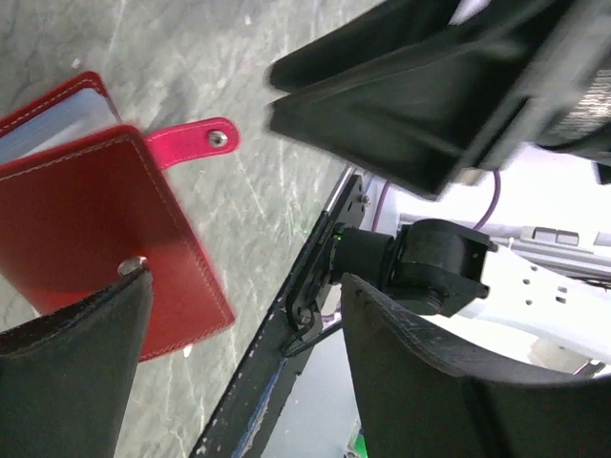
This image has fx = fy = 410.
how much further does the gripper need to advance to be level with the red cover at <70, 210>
Roughly 9 millimeters.
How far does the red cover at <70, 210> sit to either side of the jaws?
For the red cover at <70, 210>: 56 millimeters to the left.
